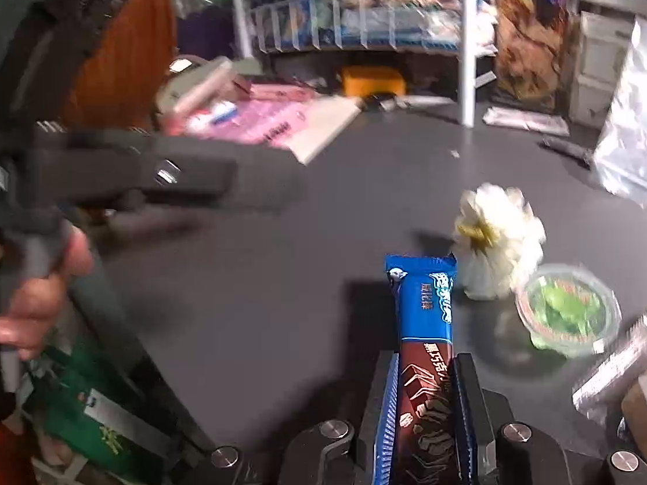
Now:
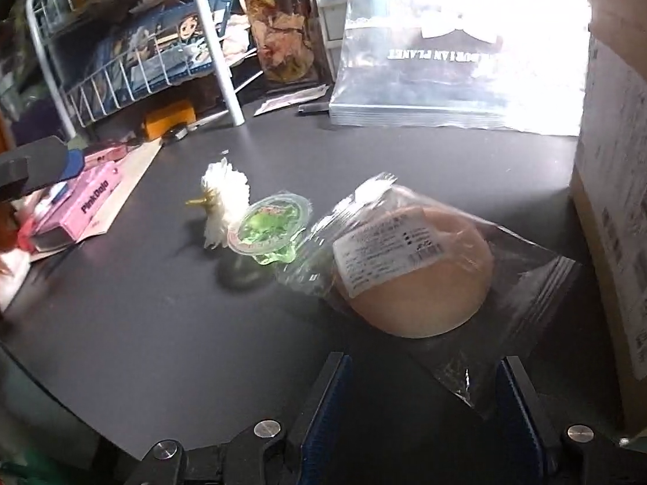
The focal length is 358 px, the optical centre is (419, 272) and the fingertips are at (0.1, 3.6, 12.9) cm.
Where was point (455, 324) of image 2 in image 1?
out of view
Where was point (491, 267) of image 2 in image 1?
out of view
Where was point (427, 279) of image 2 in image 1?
out of view
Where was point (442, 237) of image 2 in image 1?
out of view
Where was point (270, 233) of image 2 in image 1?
[572, 326]
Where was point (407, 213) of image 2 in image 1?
out of view
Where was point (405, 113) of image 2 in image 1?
out of view
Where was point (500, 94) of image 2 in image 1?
out of view
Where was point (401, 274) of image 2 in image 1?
out of view
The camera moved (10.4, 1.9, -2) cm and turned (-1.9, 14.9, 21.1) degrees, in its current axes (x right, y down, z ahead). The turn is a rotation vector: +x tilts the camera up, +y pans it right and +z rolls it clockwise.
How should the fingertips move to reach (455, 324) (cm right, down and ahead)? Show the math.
Match in image 1: out of view, so can't triangulate
Depth ≈ 14.1 cm
Right of the camera = (x - centre x) × depth / focal length = (455 - 419) × 14.1 / 358 = 1.4 cm
Down from the camera = (y - centre y) × depth / focal length = (324 - 272) × 14.1 / 358 = 2.0 cm
From the fingertips = (right, down, depth) - fingertips = (1.4, 2.0, 14.1) - (0.1, 3.6, 12.9) = (1.3, -1.6, 1.2) cm
Between the fingers? no
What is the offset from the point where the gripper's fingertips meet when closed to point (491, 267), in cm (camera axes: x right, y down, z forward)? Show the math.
Match in image 1: out of view, so can't triangulate
Depth ≈ 15.4 cm
Right of the camera = (x - centre x) × depth / focal length = (491 - 419) × 15.4 / 358 = 3.1 cm
Down from the camera = (y - centre y) × depth / focal length = (267 - 272) × 15.4 / 358 = -0.2 cm
From the fingertips = (right, down, depth) - fingertips = (3.1, -0.2, 15.4) - (0.1, 3.6, 12.9) = (3.0, -3.8, 2.5) cm
Between the fingers? no
